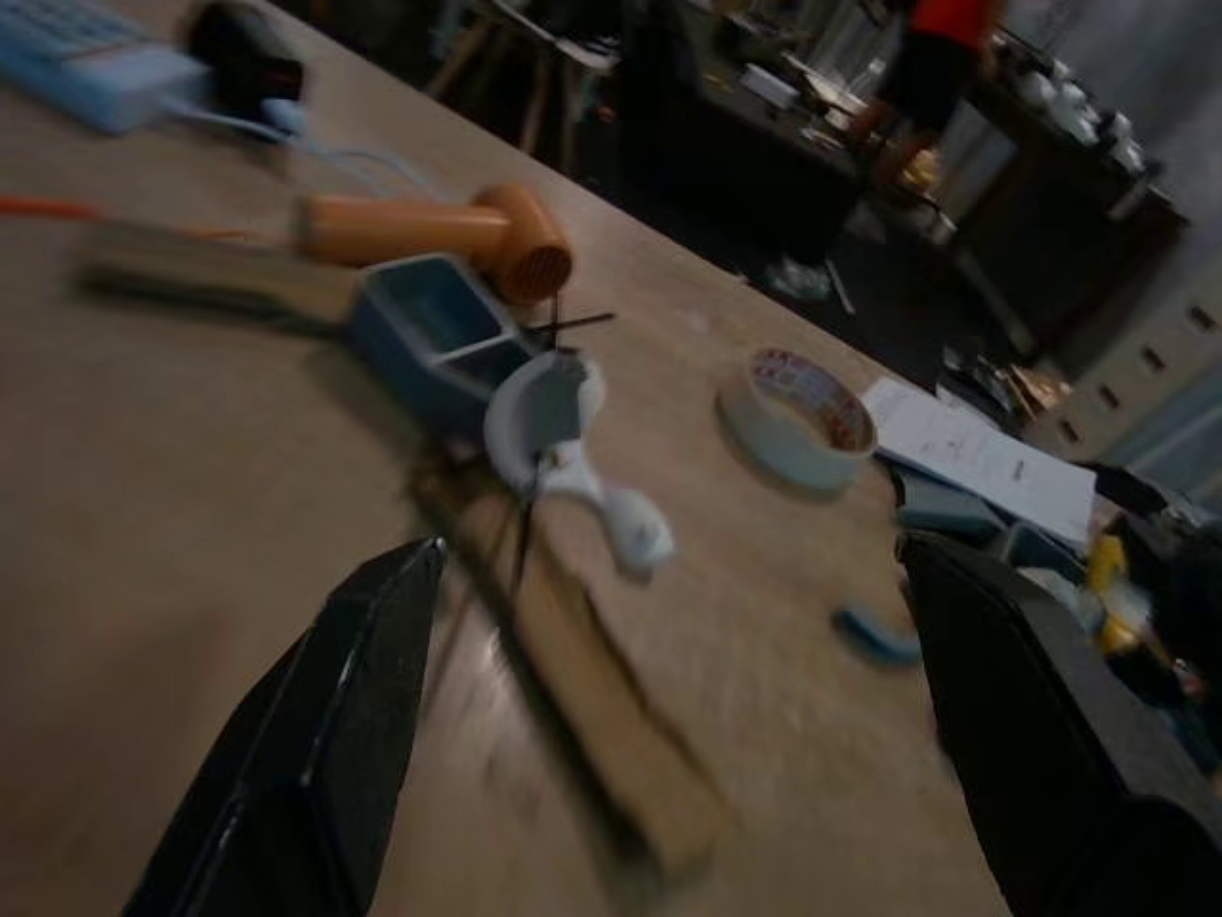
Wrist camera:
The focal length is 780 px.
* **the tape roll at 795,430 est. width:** 8.9cm
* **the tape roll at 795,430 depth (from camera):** 42.8cm
